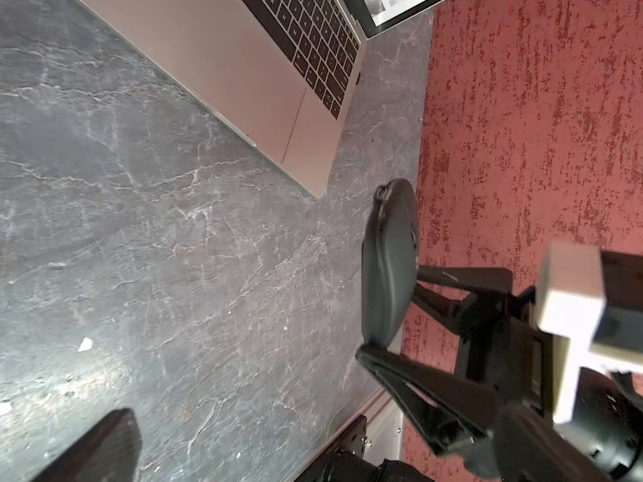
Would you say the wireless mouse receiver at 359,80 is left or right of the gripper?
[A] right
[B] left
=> [A]
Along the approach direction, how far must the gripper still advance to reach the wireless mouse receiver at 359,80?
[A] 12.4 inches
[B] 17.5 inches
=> [B]
